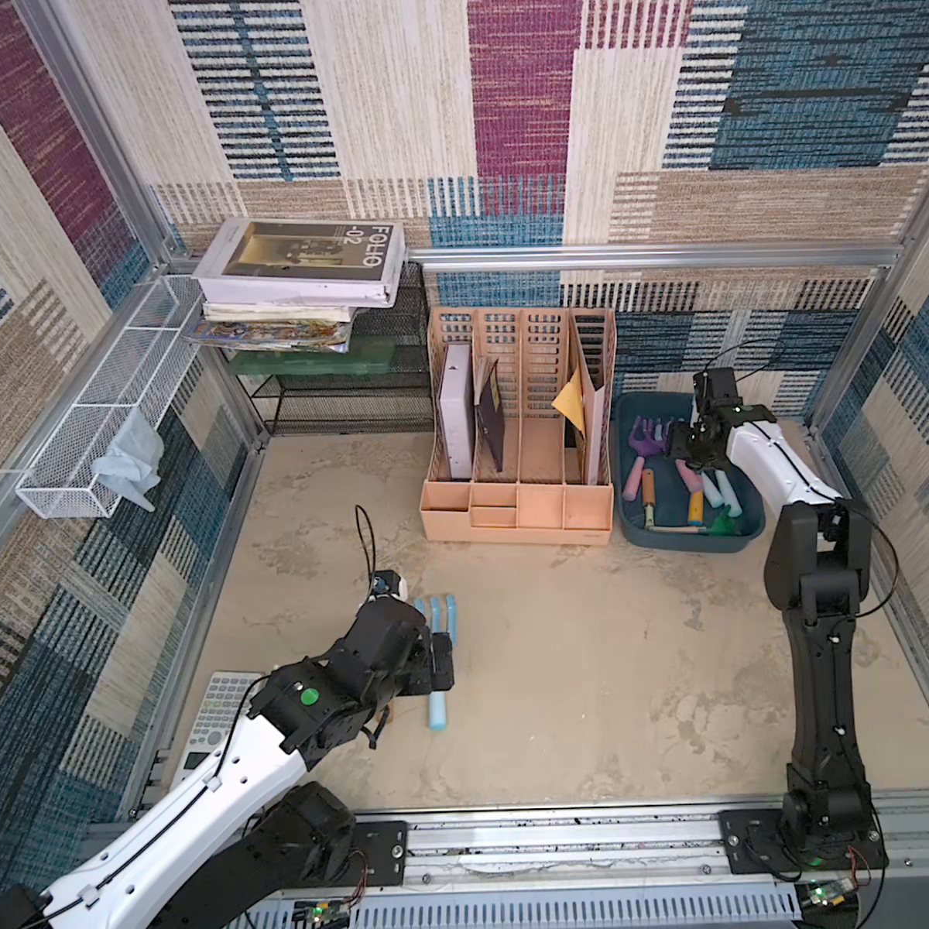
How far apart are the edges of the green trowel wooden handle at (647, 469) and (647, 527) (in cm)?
11.8
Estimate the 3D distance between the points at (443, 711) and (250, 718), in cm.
38.7
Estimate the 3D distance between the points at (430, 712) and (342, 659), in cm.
32.3
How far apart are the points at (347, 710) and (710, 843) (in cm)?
54.0
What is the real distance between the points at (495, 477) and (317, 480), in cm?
35.3
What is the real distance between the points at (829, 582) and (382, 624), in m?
0.482
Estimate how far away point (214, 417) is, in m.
1.130
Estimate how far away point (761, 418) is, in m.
0.800
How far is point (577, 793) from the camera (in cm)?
80.0
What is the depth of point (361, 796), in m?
0.801
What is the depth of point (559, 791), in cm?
80.1
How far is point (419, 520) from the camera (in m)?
1.008
